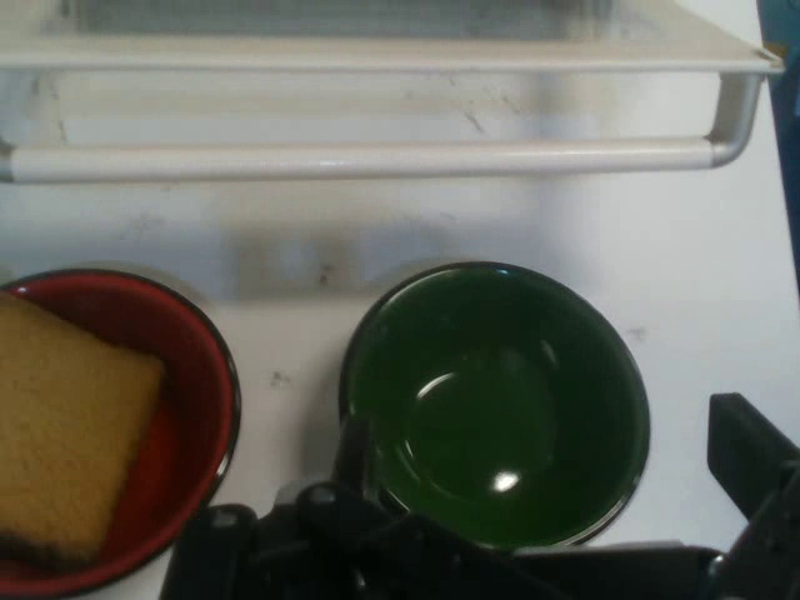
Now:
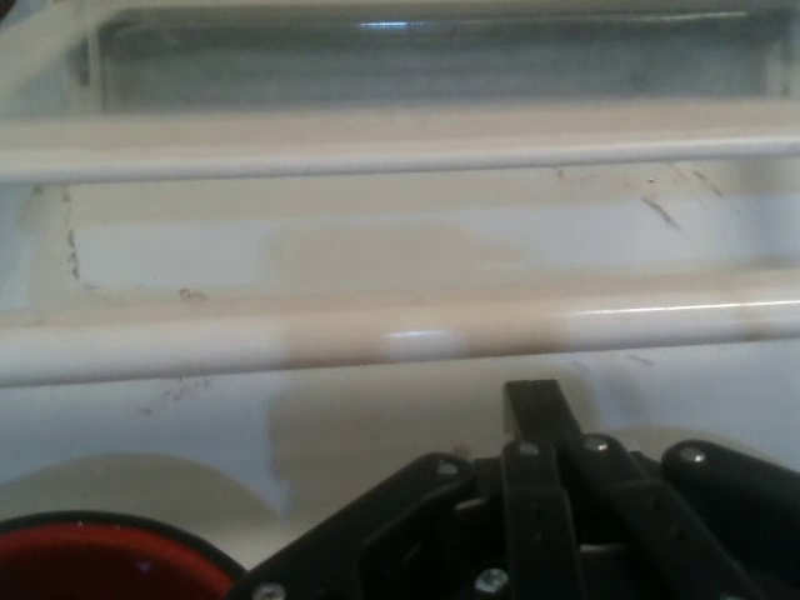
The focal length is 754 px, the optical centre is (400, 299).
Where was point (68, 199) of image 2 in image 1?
[56, 97]
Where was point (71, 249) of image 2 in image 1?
[61, 129]
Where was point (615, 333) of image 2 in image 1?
[392, 168]
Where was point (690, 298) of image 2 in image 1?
[432, 151]
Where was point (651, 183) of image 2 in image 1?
[471, 103]
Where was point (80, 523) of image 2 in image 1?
[93, 275]
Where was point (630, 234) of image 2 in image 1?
[453, 137]
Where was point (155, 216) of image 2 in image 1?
[121, 111]
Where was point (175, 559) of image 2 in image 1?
[150, 295]
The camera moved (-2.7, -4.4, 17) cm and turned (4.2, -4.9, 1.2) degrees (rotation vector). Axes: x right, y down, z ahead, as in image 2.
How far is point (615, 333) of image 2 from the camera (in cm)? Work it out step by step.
In image 1: (392, 168)
Lens distortion: small
Without the rotation = (392, 168) rotated by (-4.2, 4.9, -1.2) degrees = (454, 224)
Shift in x = 454 − 615 = -161 px
Pixels from centre = 454 − 400 = 54 px
Depth = (focal length × move right − pixels from centre × move ahead) / shift = (754 × (-2.7) − 54 × 17) / (-161) = (-2035.8 − 918) / (-161) = -2953.8 / (-161) = 18.3 cm
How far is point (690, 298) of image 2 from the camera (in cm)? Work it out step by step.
In image 1: (432, 151)
Lens distortion: small
Without the rotation = (432, 151) rotated by (-4.2, 4.9, -1.2) degrees = (494, 206)
Shift in x = 494 − 690 = -196 px
Pixels from centre = 494 − 400 = 94 px
Depth = (focal length × move right − pixels from centre × move ahead) / shift = (754 × (-2.7) − 94 × 17) / (-196) = (-2035.8 − 1598) / (-196) = -3633.8 / (-196) = 18.5 cm
